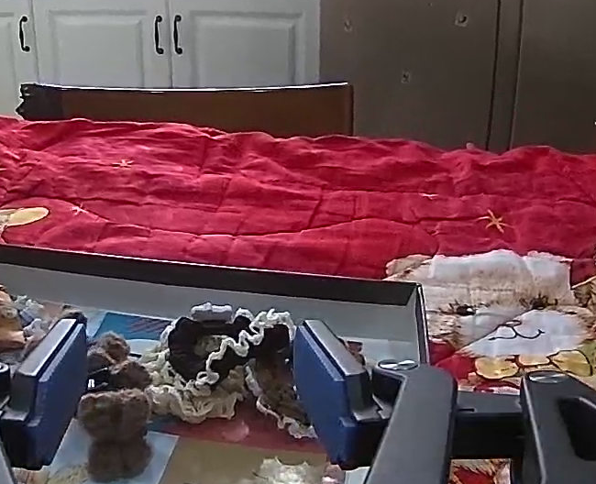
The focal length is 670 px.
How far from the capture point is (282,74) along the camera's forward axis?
1858 mm

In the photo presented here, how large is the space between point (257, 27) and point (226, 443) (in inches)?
64.84

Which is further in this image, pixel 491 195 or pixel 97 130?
pixel 97 130

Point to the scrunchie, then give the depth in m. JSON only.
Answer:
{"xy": [225, 353], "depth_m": 0.326}

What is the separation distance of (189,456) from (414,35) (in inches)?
50.39

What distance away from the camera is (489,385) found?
1.219ft

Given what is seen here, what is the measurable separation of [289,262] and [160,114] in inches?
18.72

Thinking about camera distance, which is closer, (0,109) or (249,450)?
(249,450)

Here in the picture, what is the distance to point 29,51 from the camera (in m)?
1.941

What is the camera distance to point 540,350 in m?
0.404

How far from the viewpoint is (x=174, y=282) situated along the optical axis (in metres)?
0.417

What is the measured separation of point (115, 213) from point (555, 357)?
0.364m

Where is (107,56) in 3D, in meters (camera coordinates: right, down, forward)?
(-0.557, -0.547, 1.913)

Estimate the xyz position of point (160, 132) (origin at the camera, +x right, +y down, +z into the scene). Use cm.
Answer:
(-14.3, -11.4, 69.4)

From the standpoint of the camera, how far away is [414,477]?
0.234 feet

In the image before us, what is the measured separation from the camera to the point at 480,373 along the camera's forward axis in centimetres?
38.4

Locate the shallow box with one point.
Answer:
(197,293)

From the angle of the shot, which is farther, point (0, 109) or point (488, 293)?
point (0, 109)

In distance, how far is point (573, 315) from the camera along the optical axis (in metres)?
0.433
